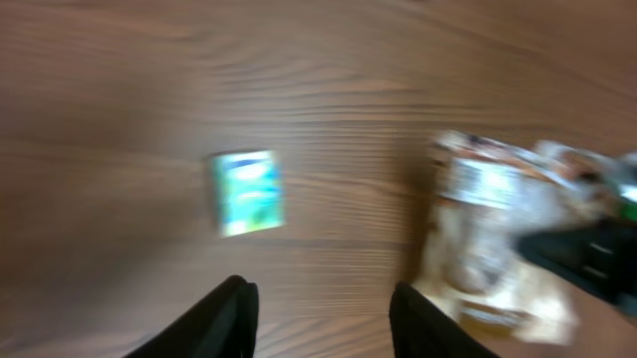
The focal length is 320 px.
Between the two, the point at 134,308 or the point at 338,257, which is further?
the point at 338,257

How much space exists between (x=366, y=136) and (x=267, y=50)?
143 millimetres

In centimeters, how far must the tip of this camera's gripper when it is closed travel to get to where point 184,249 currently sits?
25.0

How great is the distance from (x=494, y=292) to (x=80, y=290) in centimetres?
38.2

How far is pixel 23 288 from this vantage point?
26.2 cm

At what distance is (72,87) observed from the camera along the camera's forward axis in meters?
0.27

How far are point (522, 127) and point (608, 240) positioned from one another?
24.8 centimetres

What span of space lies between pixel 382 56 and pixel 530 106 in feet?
0.86

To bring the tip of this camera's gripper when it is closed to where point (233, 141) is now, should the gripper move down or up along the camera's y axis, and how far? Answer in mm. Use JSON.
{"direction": "up", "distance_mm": 71}

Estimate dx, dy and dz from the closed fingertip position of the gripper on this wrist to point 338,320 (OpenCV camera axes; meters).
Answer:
(0.022, 0.130, 0.280)

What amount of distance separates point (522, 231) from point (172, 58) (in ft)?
1.20

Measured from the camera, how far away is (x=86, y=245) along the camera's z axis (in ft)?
0.91

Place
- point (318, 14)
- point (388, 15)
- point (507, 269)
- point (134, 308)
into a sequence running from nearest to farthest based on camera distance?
1. point (134, 308)
2. point (507, 269)
3. point (318, 14)
4. point (388, 15)

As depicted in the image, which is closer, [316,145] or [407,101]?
[316,145]

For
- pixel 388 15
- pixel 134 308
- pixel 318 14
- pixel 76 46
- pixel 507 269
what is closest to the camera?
pixel 76 46

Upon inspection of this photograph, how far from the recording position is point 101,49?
0.893 ft

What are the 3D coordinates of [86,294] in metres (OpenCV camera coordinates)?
(-0.205, 0.100, 0.279)

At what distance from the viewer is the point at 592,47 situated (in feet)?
1.71

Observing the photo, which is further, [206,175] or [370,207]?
[370,207]

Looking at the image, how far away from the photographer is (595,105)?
0.54 metres

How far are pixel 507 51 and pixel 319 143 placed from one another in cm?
31.5

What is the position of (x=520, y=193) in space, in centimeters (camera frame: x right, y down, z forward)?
(19.0, 1.3, 30.6)

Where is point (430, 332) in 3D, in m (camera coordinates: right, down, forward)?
(0.022, 0.031, 0.065)

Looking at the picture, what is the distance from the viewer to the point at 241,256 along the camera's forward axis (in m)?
0.33

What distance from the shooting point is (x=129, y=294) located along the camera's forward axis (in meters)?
0.29

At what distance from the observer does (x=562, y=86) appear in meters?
0.50

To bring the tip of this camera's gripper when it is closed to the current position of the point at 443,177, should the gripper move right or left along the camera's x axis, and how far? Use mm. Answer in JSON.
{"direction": "right", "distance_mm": 123}
